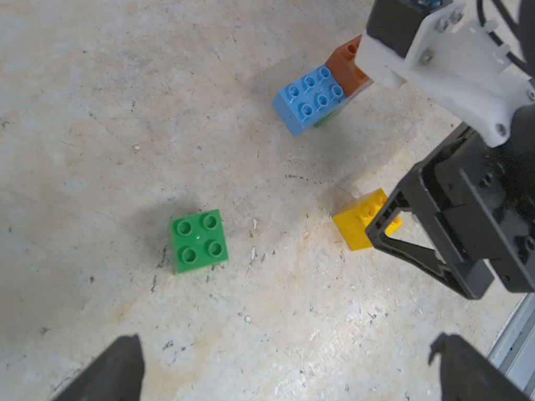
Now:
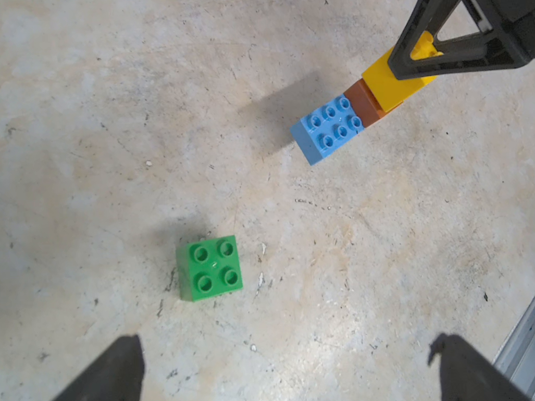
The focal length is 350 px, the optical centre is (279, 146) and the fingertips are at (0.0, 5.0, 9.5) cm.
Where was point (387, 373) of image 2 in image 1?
[387, 341]
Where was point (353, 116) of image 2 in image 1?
[335, 85]
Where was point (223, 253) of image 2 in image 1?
[206, 226]
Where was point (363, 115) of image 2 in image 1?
[345, 84]
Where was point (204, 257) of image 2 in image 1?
[187, 230]
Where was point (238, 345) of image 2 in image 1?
[232, 317]
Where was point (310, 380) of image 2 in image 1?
[307, 349]
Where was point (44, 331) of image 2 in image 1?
[44, 307]
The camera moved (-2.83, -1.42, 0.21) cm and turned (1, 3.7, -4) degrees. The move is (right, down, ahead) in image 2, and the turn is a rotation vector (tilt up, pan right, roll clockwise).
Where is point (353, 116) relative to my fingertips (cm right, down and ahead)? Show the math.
Same point in image 1: (335, 85)
Lens distortion: small
Corrected for the turn = (335, 85) rotated by (-1, -3.7, 4) degrees = (316, 95)
Parallax in x = 316 - 353 = -37 px
Pixels from centre = 316 - 279 = 37 px
Depth = (focal length · move right - pixels from centre · move ahead) / parallax = (350 · (-2.83) - 37 · 0.21) / (-37) = (-990.5 - 7.77) / (-37) = -998.27 / (-37) = 27.0 cm
Right of the camera = (x - centre x) · depth / focal length = (353 - 279) · 27.0 / 350 = 5.7 cm
Down from the camera = (y - centre y) · depth / focal length = (116 - 146) · 27.0 / 350 = -2.3 cm
Offset = (right, down, depth) - fingertips = (5.7, -2.3, 27.0) - (0.0, 5.0, 9.5) = (5.7, -7.3, 17.5) cm
Between the fingers? no
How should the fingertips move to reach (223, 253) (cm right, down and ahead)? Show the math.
Same point in image 1: (206, 226)
Lens distortion: small
Corrected for the turn = (206, 226) rotated by (-1, -3.7, 4) degrees = (176, 228)
Parallax in x = 176 - 223 = -47 px
Pixels from centre = 176 - 279 = -103 px
Depth = (focal length · move right - pixels from centre · move ahead) / parallax = (350 · (-2.83) - (-103) · 0.21) / (-47) = (-990.5 - (-21.63)) / (-47) = -968.87 / (-47) = 20.6 cm
Right of the camera ≈ -3.3 cm
Down from the camera ≈ 5.9 cm
Offset = (right, down, depth) - fingertips = (-3.3, 5.9, 20.6) - (0.0, 5.0, 9.5) = (-3.3, 0.9, 11.1) cm
Between the fingers? no
